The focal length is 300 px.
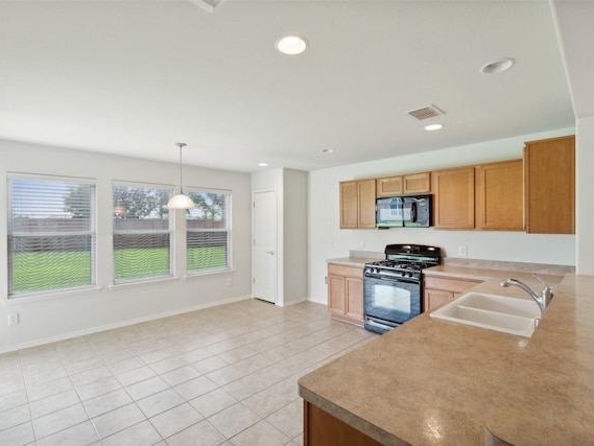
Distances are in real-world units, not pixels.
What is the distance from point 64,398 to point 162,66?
2883 mm

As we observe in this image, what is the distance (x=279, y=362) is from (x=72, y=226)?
10.8ft

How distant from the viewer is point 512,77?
6.78ft

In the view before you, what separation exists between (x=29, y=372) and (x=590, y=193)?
5400 mm

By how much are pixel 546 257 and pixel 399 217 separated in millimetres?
1685

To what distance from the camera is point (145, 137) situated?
3507 mm

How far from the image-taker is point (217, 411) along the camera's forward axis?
2468 millimetres

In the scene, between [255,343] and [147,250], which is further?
[147,250]

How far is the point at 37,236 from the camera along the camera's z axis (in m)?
3.83

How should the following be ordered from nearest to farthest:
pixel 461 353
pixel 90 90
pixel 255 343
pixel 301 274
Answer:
pixel 461 353 → pixel 90 90 → pixel 255 343 → pixel 301 274

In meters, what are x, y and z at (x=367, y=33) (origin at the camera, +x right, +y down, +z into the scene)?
(0.38, -1.00, 1.60)

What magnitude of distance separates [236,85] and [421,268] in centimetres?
304

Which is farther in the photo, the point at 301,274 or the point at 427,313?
the point at 301,274

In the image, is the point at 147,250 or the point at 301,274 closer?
the point at 147,250

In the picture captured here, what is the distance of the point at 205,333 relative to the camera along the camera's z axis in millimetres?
4171

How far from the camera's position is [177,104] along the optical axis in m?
2.56

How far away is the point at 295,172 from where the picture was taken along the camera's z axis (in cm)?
570

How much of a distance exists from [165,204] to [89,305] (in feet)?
5.87

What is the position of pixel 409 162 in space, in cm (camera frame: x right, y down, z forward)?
(168, -90, 449)

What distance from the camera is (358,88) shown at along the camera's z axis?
2244 mm

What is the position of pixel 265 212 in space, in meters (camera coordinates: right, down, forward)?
(-0.60, -0.20, 5.80)

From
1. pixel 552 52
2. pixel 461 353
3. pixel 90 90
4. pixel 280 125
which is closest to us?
pixel 461 353

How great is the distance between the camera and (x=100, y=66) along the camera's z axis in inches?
75.9
